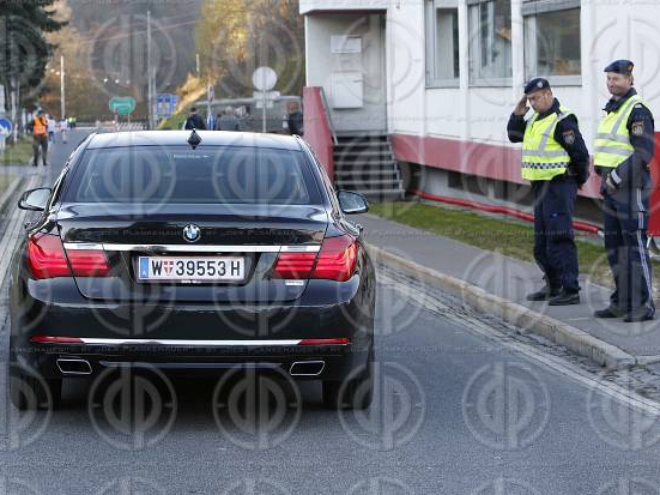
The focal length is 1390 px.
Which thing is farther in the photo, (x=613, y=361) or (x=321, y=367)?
(x=613, y=361)

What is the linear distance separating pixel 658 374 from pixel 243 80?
67916mm

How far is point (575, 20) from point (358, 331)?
12125 mm

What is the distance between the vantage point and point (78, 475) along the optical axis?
5.89 meters

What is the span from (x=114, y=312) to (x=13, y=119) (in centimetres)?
6497

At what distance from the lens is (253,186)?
288 inches

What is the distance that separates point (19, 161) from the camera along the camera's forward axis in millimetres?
47891

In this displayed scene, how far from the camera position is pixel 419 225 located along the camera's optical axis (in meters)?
19.7

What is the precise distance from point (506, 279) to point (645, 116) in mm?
3288

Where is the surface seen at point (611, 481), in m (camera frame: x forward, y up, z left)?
(5.88, -0.99, -1.19)

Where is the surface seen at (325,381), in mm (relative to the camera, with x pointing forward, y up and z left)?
(7250, -702, 25)

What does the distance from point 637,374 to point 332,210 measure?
8.24 ft

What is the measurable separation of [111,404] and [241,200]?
133 centimetres

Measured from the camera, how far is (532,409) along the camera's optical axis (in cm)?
741

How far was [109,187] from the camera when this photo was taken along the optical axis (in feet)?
23.6

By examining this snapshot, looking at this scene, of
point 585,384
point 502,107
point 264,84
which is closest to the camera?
point 585,384

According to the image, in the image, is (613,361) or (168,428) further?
(613,361)

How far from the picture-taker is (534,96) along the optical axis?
1078 centimetres

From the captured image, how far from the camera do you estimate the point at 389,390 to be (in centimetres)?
791

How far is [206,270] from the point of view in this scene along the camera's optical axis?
6515mm

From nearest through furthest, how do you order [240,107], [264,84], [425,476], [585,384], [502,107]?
[425,476] < [585,384] < [502,107] < [264,84] < [240,107]

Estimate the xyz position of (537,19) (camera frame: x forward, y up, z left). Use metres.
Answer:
(19.71, 3.23, -2.94)

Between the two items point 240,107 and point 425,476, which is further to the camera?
point 240,107
